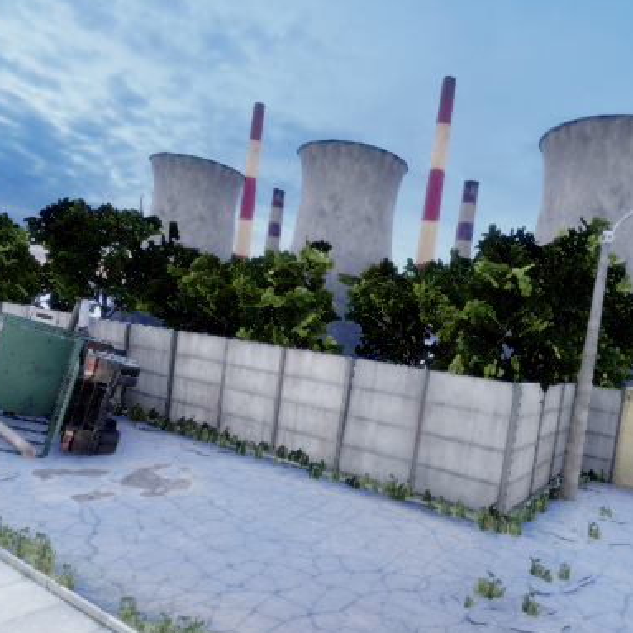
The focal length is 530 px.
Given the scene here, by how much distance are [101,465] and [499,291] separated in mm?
12907

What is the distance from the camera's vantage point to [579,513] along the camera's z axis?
586 inches

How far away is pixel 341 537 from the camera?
11.3 m

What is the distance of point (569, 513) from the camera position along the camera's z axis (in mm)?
14778

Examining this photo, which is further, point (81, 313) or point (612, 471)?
point (81, 313)

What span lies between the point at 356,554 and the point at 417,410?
19.7 ft

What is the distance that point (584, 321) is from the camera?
18.4 metres

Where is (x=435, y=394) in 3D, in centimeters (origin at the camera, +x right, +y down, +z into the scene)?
(356, 236, 1518)

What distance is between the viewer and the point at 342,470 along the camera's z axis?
662 inches

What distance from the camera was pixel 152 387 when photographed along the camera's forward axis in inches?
894

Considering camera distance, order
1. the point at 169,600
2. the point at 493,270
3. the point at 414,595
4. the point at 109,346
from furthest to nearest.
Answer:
the point at 109,346, the point at 493,270, the point at 414,595, the point at 169,600

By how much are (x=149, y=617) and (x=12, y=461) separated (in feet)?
29.1

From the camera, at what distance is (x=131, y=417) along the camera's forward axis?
70.7ft

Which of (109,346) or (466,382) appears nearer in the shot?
(466,382)

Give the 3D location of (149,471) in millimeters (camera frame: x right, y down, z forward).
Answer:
(-4531, 4380, 14921)

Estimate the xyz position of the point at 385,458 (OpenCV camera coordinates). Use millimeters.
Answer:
(2201, 4486, 15971)

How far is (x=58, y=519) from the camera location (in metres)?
11.0

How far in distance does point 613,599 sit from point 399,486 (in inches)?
249

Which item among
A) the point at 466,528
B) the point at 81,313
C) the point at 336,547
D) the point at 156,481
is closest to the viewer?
the point at 336,547

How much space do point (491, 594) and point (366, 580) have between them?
2.30m

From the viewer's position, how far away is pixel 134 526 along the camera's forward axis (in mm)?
11000

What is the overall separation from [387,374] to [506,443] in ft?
14.2

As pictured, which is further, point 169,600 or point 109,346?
point 109,346
